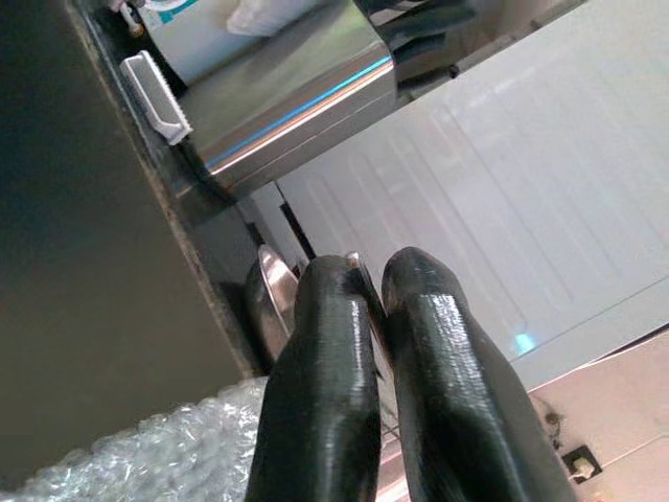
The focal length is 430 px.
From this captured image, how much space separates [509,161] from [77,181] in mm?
613

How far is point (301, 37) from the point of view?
0.424 m

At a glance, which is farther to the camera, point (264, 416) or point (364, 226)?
point (364, 226)

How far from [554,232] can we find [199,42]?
580 millimetres

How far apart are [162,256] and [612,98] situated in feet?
2.441

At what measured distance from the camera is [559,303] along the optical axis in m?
0.655

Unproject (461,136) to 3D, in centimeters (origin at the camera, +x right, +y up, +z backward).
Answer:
(20.6, 18.8, -69.0)

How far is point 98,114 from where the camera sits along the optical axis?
324mm

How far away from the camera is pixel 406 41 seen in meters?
0.436

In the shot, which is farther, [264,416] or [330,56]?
[330,56]

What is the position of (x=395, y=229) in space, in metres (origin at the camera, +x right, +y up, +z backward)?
(0.095, 0.032, -0.685)

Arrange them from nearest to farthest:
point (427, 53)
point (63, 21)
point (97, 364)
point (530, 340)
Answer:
point (97, 364) → point (63, 21) → point (427, 53) → point (530, 340)

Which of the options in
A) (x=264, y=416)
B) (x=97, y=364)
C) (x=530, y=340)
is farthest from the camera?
(x=530, y=340)

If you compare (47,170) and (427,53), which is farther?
(427,53)

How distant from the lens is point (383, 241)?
684 mm

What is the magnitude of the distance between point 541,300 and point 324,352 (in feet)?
2.240

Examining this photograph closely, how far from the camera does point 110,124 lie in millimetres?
322

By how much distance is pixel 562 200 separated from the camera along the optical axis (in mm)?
671

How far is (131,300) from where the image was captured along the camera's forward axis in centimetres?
29.8

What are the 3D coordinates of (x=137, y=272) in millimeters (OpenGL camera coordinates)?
(-146, -17, -301)

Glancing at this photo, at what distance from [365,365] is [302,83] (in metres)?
0.399

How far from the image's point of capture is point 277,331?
30.0 centimetres

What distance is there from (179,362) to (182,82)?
0.989 feet
